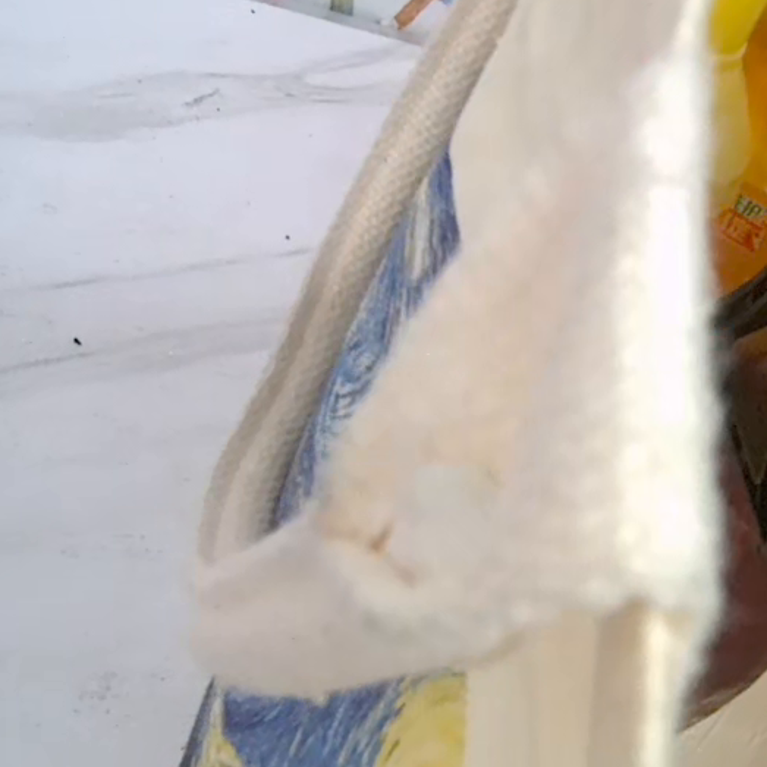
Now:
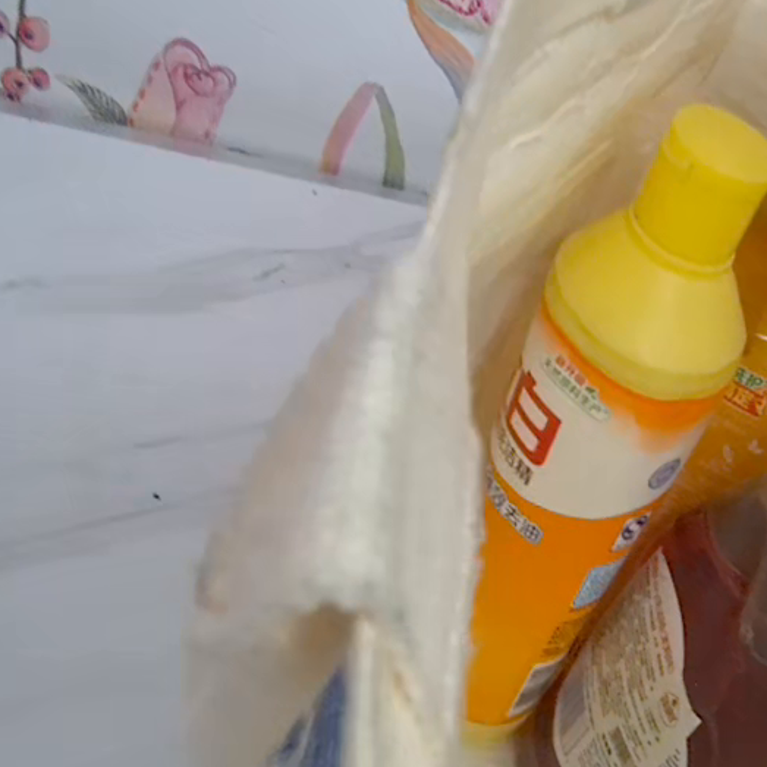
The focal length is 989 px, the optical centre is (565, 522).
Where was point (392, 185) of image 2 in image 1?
[340, 9]
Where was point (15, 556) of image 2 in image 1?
out of view
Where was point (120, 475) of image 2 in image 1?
[34, 319]
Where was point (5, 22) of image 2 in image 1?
out of view
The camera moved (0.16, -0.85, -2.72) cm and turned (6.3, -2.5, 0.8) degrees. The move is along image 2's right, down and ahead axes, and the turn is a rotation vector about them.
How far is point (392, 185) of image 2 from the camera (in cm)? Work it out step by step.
In image 1: (340, 9)
Lens distortion: small, but non-square pixels can throw off triangulation
Depth by eye ≈ 61.4 cm
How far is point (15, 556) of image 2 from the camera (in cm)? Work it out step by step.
In image 1: out of view, so can't triangulate
Depth by eye ≈ 37.0 cm
